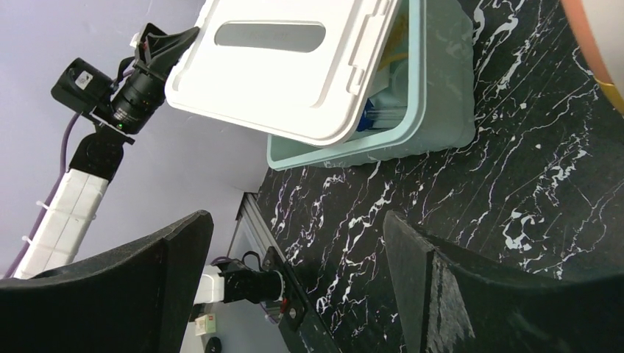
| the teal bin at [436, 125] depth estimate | 0.316 metres |
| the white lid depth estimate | 0.322 metres |
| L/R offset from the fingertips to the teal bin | 0.133 metres to the right |
